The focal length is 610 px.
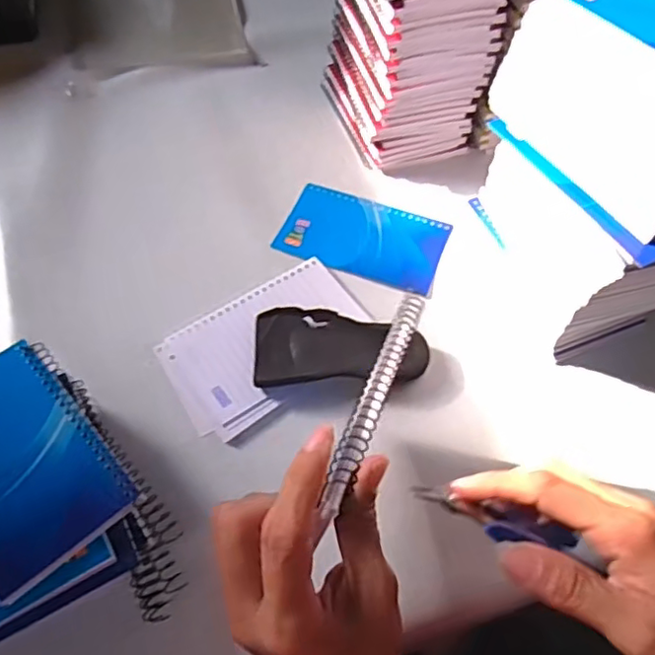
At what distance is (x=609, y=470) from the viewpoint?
0.397 meters

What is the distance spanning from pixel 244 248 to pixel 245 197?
5.3 centimetres

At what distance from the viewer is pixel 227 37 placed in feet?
2.011

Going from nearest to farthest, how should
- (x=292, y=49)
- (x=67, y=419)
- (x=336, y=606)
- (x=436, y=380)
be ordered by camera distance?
(x=336, y=606) < (x=67, y=419) < (x=436, y=380) < (x=292, y=49)

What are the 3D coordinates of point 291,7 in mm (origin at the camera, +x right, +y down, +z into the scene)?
(-39, -346, 661)

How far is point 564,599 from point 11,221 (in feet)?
1.556

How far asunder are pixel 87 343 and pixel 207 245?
0.119 metres

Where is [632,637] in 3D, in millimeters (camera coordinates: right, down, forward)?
(118, 120, 236)

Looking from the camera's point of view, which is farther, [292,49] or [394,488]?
[292,49]

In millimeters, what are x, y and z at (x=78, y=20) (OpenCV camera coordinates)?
(-259, -320, 637)

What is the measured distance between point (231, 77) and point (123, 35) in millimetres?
131

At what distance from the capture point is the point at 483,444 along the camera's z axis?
40.3 cm

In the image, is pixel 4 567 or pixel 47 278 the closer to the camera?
pixel 4 567

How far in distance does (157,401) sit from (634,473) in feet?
1.043

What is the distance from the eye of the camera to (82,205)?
1.645 feet

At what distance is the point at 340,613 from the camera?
0.245 meters

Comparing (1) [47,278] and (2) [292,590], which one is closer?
(2) [292,590]

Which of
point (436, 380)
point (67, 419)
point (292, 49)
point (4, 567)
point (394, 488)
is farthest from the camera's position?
point (292, 49)

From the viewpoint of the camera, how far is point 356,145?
550 mm

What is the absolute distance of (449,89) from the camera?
0.489 metres

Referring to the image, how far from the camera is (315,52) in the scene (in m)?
0.624

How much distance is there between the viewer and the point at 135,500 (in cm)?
33.0

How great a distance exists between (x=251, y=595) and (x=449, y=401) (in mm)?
226
